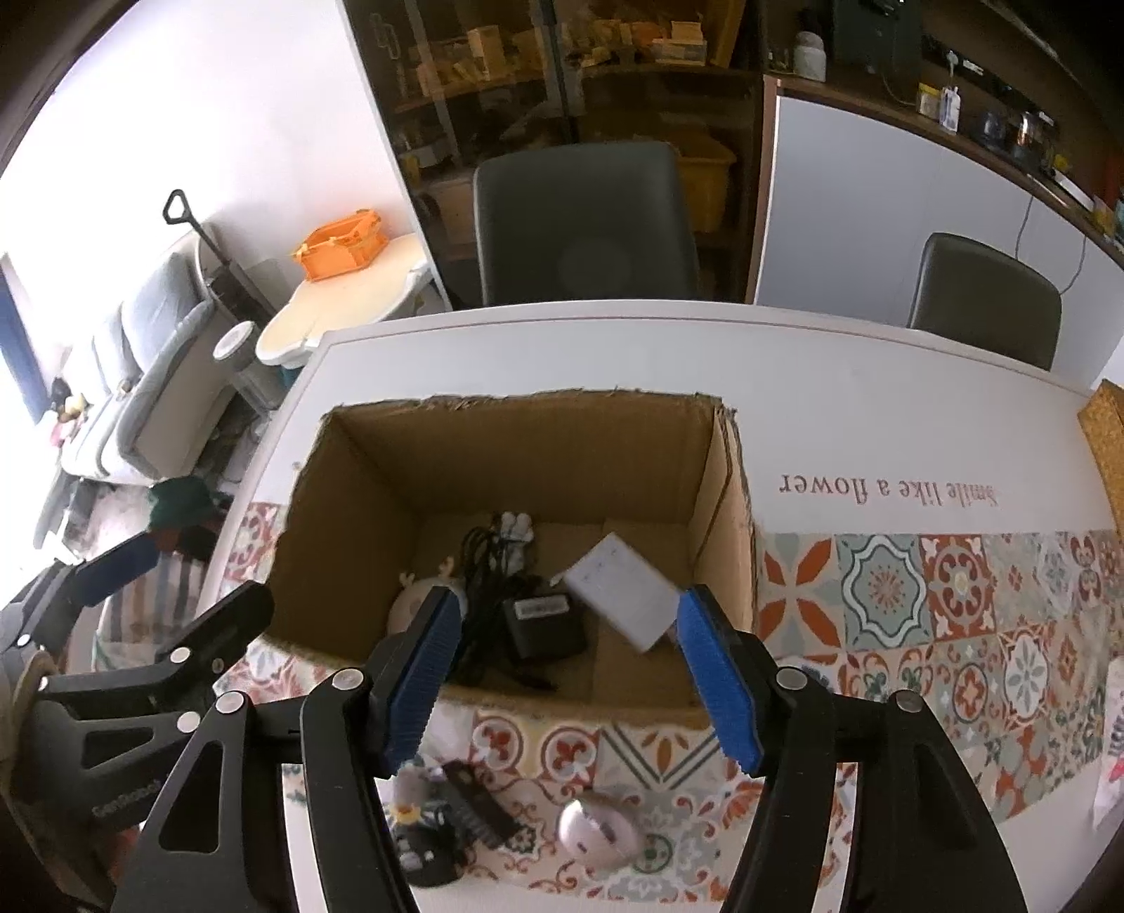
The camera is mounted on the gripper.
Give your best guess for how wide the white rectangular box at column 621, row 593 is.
Approximately 4.9 centimetres.
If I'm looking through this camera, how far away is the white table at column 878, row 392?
Approximately 37.5 centimetres.
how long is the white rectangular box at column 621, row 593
Approximately 7.7 centimetres.
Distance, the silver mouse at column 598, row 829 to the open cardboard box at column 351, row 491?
Approximately 26.8 centimetres.
